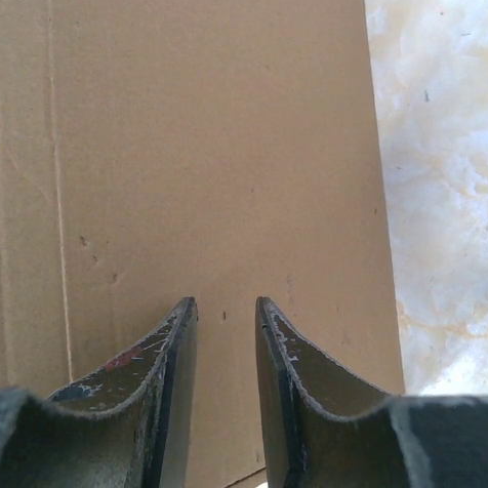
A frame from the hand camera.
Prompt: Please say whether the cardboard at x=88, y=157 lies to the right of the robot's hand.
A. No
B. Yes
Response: A. No

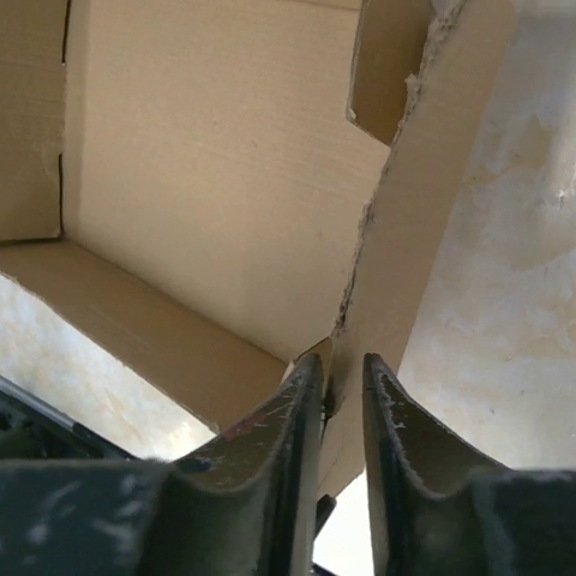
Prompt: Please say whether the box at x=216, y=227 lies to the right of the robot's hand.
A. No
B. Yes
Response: A. No

